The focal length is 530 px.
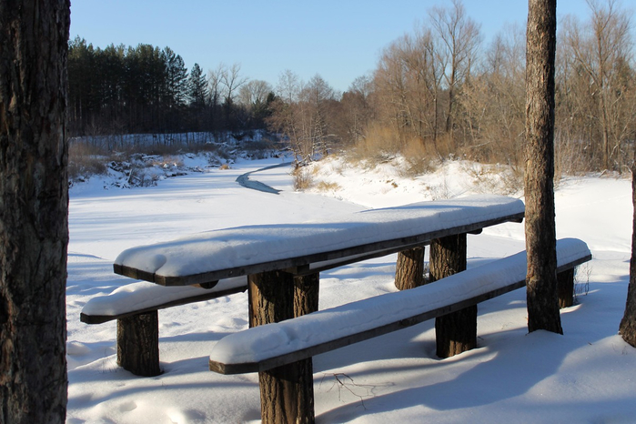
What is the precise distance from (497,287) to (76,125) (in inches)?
1766

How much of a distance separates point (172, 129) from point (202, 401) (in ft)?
181

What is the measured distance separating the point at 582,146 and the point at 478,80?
432 centimetres

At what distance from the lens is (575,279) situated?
198 inches

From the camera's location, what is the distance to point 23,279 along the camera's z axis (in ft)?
5.07

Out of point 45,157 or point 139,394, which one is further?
point 139,394

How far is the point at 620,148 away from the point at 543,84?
14.7m

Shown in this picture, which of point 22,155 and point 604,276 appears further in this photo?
point 604,276

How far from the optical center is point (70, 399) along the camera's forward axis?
10.1 feet

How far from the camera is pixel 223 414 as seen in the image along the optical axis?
2879 mm

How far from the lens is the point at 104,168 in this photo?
24.8 m

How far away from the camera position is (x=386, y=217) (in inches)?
146

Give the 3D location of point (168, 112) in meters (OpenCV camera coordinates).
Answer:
(-15.80, -10.55, 55.66)

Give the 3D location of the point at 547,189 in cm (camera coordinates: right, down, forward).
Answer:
(147, -14, 336)

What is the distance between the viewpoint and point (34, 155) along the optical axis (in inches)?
60.0

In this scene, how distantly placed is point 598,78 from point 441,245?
15.3 m

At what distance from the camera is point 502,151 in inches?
666

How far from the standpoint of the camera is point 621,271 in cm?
604

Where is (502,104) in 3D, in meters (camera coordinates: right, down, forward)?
(6.02, -3.51, 17.14)

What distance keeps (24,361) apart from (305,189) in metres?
20.9

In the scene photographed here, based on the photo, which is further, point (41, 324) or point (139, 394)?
point (139, 394)

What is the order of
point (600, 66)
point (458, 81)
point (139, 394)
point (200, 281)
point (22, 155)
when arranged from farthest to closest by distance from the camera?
point (458, 81), point (600, 66), point (139, 394), point (200, 281), point (22, 155)

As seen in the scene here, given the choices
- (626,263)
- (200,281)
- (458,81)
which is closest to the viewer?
(200,281)
